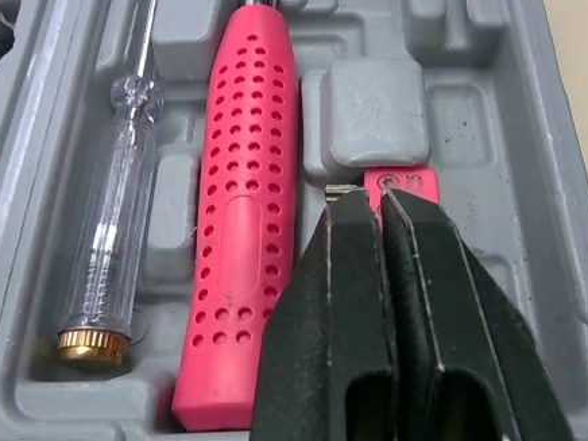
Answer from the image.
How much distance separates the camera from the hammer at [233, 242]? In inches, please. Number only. 4
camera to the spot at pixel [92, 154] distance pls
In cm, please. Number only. 13
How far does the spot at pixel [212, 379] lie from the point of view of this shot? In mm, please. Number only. 94
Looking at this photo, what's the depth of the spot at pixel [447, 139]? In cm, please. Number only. 13
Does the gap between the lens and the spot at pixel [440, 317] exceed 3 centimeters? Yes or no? Yes
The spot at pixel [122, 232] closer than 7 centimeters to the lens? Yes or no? No
